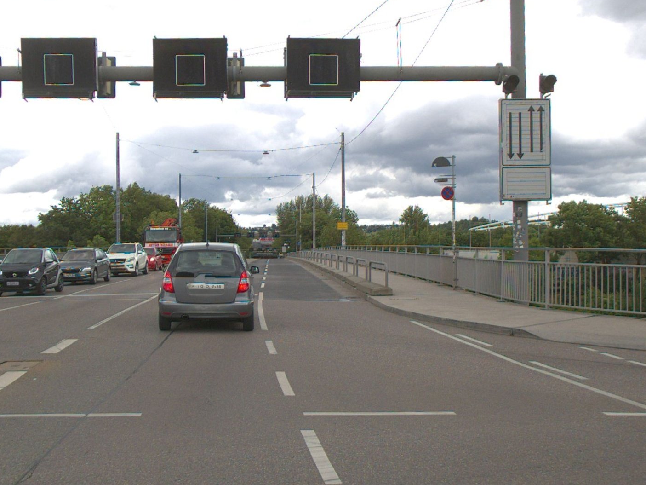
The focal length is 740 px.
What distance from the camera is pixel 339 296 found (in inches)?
936

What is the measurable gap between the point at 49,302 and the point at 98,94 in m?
6.24

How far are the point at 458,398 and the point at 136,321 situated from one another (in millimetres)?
8842

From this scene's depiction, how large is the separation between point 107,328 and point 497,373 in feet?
25.0

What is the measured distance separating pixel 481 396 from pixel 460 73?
1210cm

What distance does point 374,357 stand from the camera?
10.8 m

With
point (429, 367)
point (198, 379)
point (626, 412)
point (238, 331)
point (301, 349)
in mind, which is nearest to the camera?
point (626, 412)

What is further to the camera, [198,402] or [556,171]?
[556,171]

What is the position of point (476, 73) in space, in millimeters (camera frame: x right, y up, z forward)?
(3819, 4028, 18789)

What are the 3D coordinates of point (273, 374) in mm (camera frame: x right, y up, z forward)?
(-620, -1567, 9213)

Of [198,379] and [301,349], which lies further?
[301,349]

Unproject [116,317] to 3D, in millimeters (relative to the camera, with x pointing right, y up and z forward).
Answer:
(-4473, -1552, 15891)

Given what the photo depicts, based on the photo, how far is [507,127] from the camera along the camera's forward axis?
18596mm

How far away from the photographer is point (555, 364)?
1067 centimetres

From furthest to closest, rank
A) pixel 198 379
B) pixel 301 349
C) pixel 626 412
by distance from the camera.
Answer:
1. pixel 301 349
2. pixel 198 379
3. pixel 626 412

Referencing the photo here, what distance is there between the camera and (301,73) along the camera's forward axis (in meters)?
18.1

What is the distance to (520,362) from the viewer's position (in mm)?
10768

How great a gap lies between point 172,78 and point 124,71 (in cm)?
130

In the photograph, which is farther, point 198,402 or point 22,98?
point 22,98

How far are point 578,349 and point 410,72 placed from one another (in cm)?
880

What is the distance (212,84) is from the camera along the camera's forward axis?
59.0 ft

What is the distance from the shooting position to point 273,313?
56.8 ft

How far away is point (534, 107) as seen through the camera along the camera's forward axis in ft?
61.4
